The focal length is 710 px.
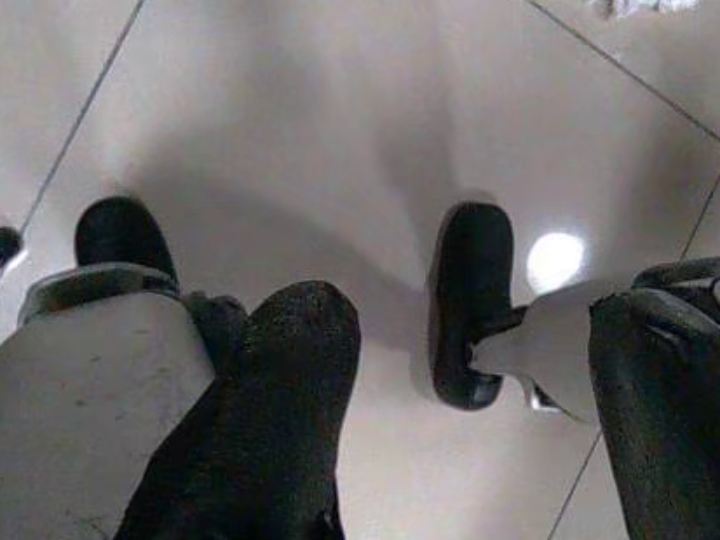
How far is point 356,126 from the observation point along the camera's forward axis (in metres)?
0.602

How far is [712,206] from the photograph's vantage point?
0.695 meters

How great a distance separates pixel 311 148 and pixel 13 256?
24.5 centimetres

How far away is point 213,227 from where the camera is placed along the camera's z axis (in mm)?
594

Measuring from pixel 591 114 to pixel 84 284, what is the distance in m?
0.512

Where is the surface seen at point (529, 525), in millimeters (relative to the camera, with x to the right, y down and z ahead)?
(171, 258, 700)

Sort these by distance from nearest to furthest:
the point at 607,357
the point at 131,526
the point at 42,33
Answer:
the point at 131,526
the point at 607,357
the point at 42,33

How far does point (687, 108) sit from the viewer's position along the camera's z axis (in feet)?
2.202

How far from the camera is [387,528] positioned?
66.5 centimetres

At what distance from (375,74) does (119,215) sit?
23.6 centimetres

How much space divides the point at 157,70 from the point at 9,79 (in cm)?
10.6

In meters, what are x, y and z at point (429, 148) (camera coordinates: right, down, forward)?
(0.062, -0.106, 0.619)

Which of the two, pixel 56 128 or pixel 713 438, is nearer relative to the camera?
pixel 713 438

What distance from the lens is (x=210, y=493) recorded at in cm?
6.3

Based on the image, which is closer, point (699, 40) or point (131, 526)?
point (131, 526)

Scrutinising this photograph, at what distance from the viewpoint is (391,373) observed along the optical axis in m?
0.648

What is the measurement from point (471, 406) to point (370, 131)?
260 mm

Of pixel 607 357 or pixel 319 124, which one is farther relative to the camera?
pixel 319 124

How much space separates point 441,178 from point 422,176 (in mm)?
18

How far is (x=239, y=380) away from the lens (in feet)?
0.251

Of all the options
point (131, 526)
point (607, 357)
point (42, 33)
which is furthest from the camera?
point (42, 33)

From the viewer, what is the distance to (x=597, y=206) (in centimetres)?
66.3

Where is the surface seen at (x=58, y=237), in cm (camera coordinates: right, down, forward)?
(-23.3, -2.5, 56.7)
